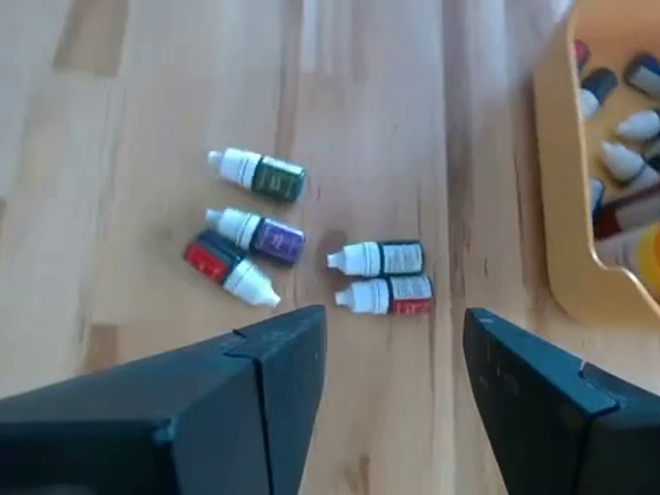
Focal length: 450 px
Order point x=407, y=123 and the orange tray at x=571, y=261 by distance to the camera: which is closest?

Comparing how far point x=407, y=123 and the orange tray at x=571, y=261 are from the camera, the nearer is the orange tray at x=571, y=261.

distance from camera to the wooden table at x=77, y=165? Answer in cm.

The scene depth at the wooden table at x=77, y=165 is 22.8 cm.

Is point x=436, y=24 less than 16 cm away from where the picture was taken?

no

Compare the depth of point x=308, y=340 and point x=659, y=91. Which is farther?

Of the two, point x=308, y=340 and point x=659, y=91, the farther is point x=659, y=91.

